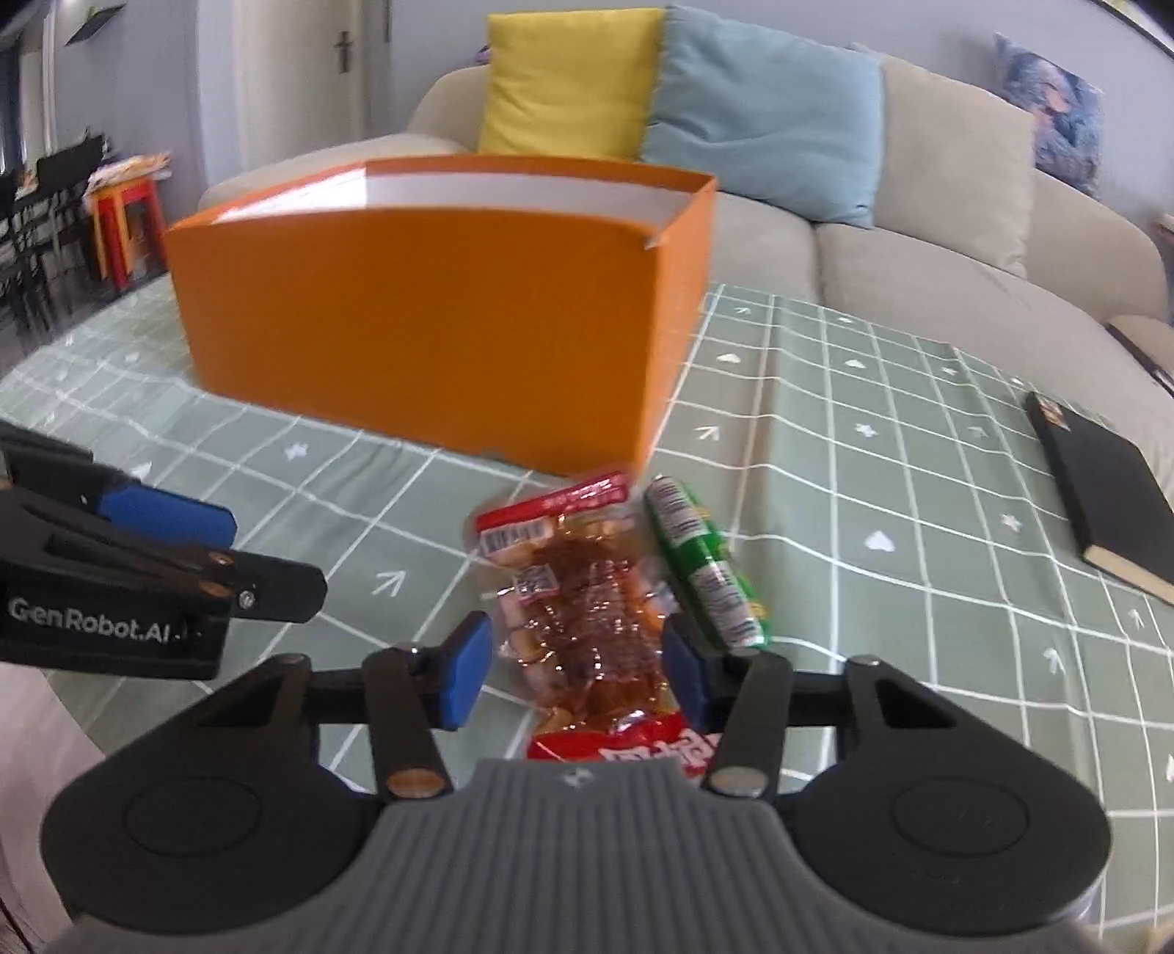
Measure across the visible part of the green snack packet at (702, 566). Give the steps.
Actual size ≈ 2.0 cm
Opposite edges: (678, 580), (728, 553)
Size in the image = √((728 − 678)² + (580 − 553)²) = 57 px
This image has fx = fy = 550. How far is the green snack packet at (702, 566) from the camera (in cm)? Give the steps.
Distance from the camera = focal length × actual size ÷ size in the image = 550 × 2.0 ÷ 57 = 19.3 cm
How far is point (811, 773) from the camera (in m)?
0.142
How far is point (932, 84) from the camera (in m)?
0.661
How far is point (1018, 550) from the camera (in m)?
0.220
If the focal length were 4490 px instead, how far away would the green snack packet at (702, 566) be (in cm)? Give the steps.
Distance from the camera = focal length × actual size ÷ size in the image = 4490 × 2.0 ÷ 57 = 157.5 cm
